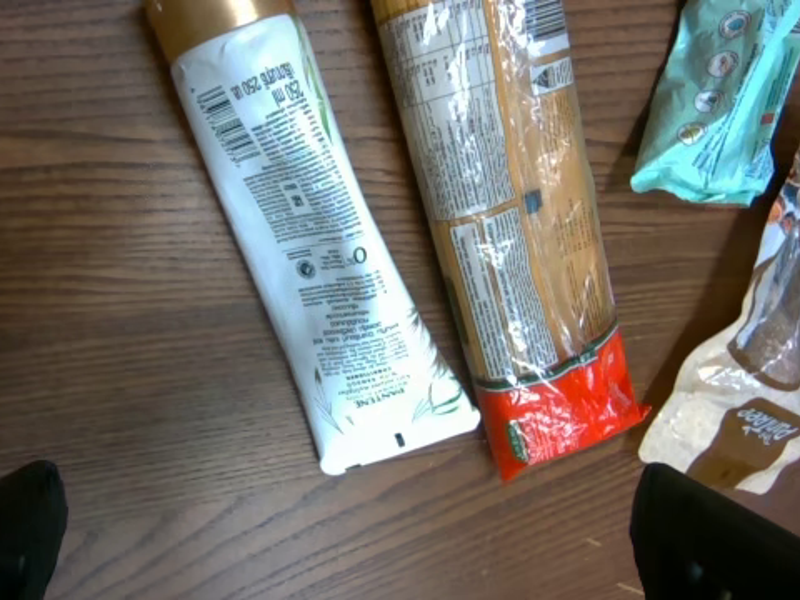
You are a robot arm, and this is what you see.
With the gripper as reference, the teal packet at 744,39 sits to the right.
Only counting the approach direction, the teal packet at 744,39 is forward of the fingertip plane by 22 centimetres.
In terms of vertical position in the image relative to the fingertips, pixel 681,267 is further up.
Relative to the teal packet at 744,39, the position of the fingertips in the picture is lower.
